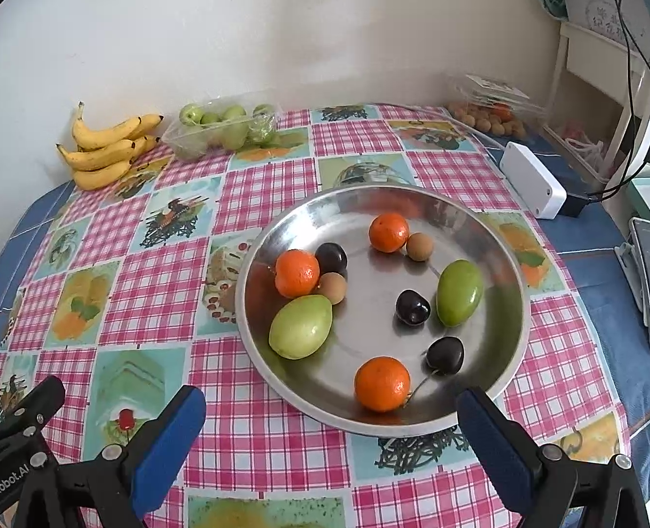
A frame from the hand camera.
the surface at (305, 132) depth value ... 45.4cm
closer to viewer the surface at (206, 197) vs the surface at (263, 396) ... The surface at (263, 396)
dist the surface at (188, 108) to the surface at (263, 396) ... 47.3cm
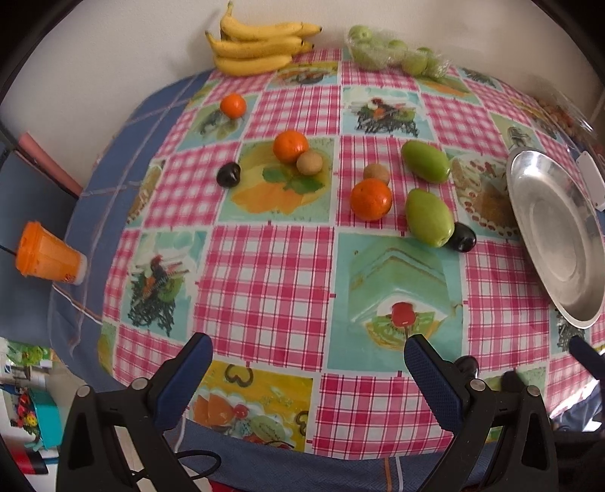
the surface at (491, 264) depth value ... 17.0cm
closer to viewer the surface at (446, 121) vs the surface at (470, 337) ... The surface at (470, 337)
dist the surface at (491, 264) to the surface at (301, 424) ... 22.1cm
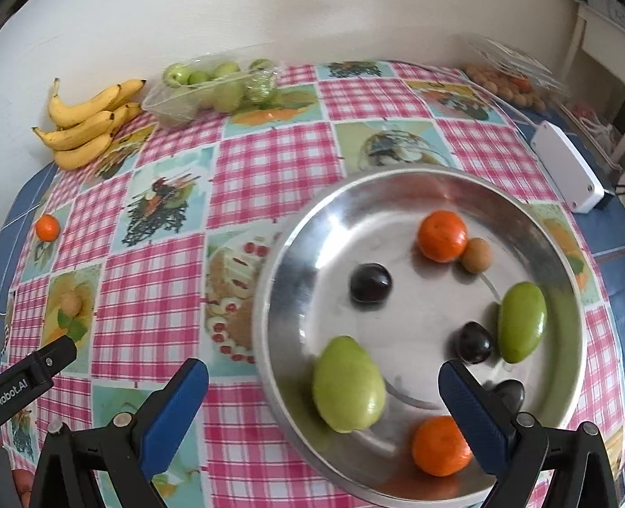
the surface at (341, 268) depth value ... 19.3cm
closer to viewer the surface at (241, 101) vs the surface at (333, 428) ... The surface at (333, 428)
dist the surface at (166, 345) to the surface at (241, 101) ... 28.9cm
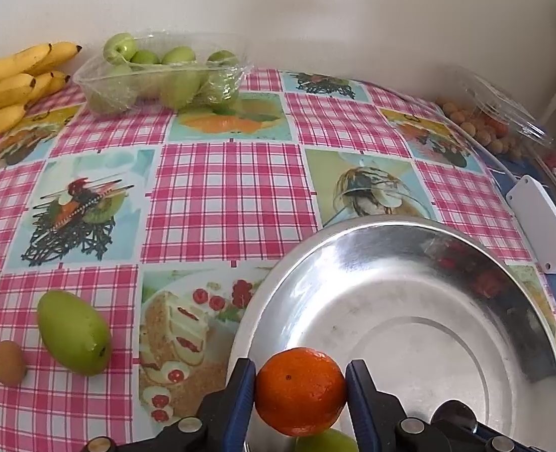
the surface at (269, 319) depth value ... 14.5cm
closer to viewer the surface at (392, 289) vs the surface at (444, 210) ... The surface at (392, 289)
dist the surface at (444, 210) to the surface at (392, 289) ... 12.1cm
